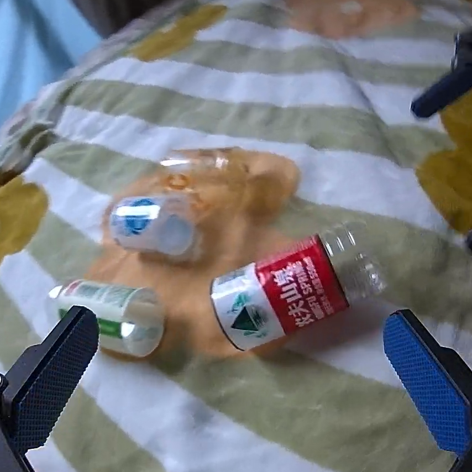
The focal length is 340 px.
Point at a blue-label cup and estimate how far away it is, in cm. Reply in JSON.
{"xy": [152, 227], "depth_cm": 31.8}
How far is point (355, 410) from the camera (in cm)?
20.5
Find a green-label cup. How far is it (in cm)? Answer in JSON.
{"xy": [116, 313], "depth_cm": 25.8}
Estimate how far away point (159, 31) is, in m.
0.68
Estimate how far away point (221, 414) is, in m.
0.23
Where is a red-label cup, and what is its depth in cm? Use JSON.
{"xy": [287, 296], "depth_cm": 22.7}
